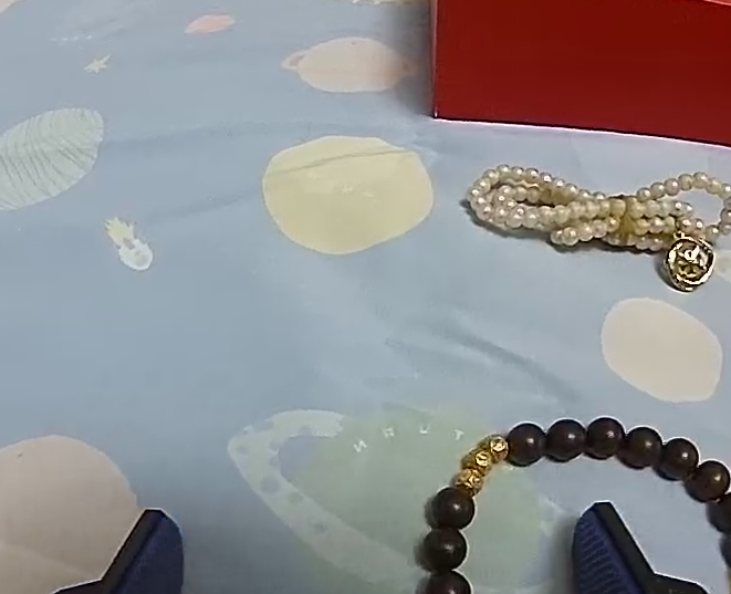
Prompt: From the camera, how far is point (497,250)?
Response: about 16.6 centimetres

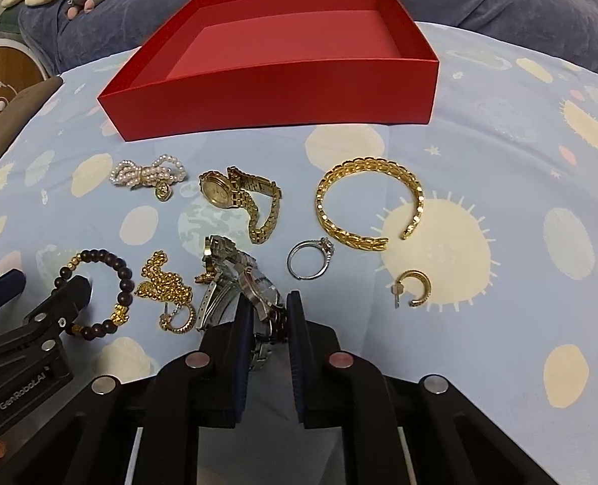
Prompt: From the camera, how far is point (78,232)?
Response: about 17.9 centimetres

